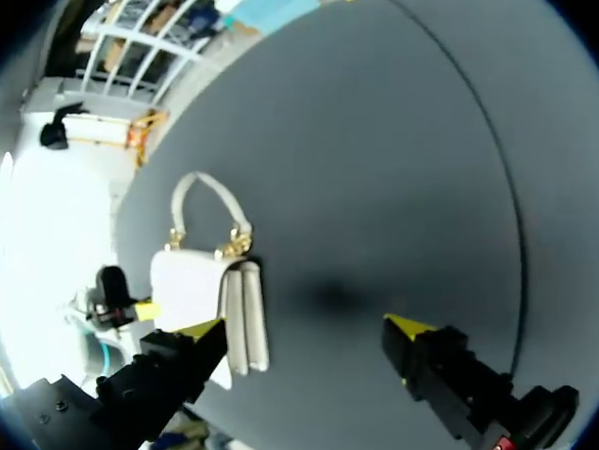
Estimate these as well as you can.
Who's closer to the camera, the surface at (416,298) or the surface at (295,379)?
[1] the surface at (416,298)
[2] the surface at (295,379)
1
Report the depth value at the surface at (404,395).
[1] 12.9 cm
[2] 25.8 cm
1
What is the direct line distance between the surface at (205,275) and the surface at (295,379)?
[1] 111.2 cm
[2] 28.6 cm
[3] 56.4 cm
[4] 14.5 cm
4
